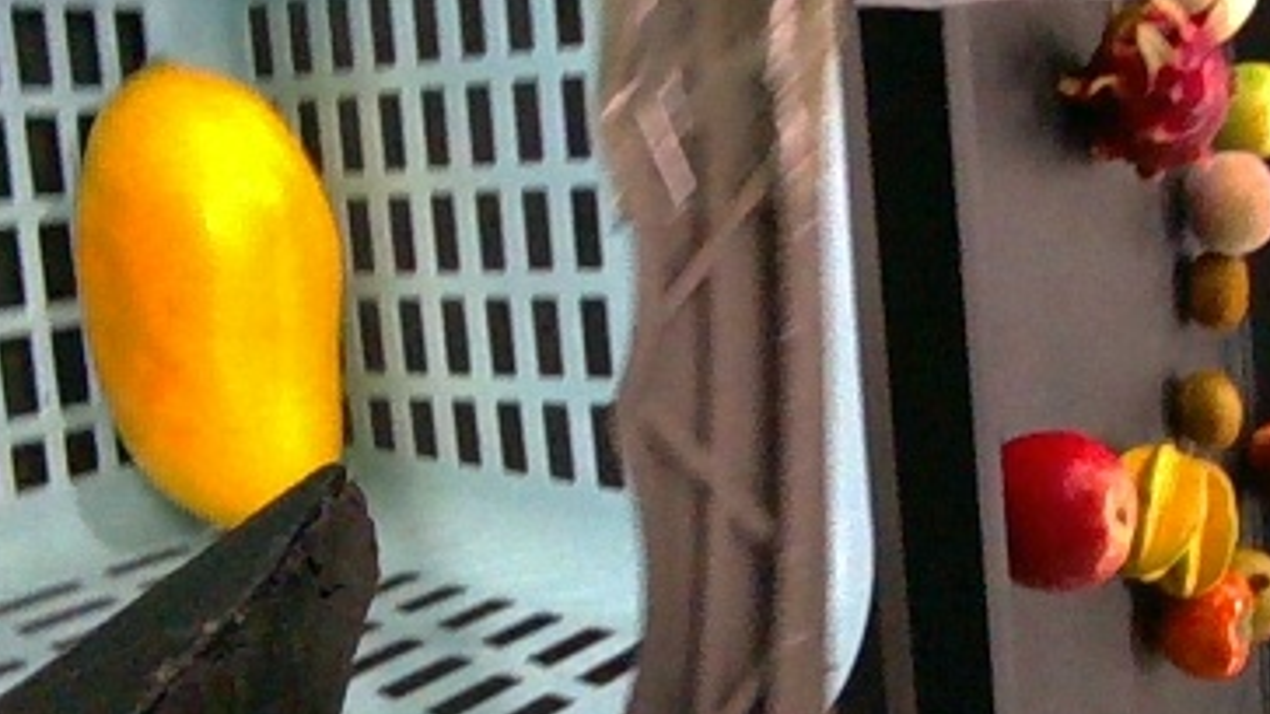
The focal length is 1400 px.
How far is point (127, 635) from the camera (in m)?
0.078
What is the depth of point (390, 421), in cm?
37.8
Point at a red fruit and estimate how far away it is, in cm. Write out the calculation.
Pixel: (1068, 491)
Edges: (1066, 433), (1077, 587)
Apparent size = sqrt((1077 - 1066)^2 + (587 - 433)^2) = 154 px
Actual size ≈ 9.0 cm
Depth = focal length * actual size / apparent size = 1400 * 9.0 / 154 = 81.8 cm
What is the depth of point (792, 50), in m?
0.086
